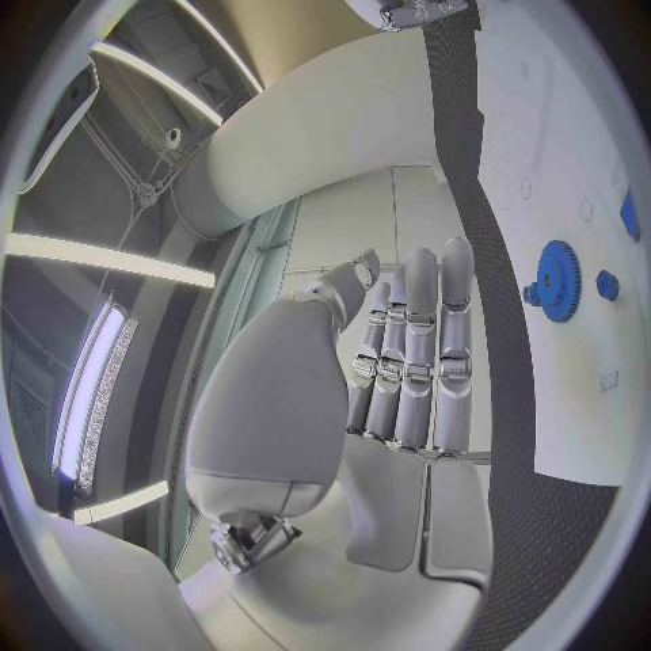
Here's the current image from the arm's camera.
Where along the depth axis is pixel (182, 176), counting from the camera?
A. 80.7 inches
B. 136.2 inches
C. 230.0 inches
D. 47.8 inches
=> D. 47.8 inches
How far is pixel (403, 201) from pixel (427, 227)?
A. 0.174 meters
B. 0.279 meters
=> B. 0.279 meters
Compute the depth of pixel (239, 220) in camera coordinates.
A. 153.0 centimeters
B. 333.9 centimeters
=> A. 153.0 centimeters
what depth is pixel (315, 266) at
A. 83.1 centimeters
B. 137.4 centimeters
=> B. 137.4 centimeters
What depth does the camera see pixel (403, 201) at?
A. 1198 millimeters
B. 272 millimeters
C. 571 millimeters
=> A. 1198 millimeters
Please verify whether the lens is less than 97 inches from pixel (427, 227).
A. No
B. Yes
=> B. Yes
